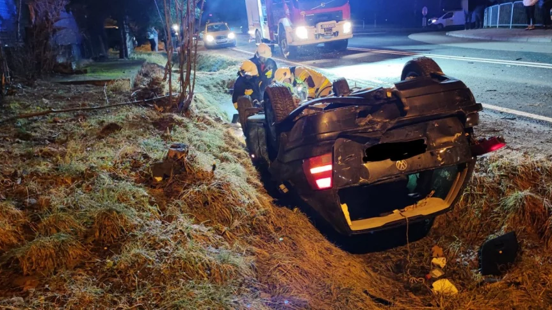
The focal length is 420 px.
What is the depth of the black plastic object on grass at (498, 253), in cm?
300.8
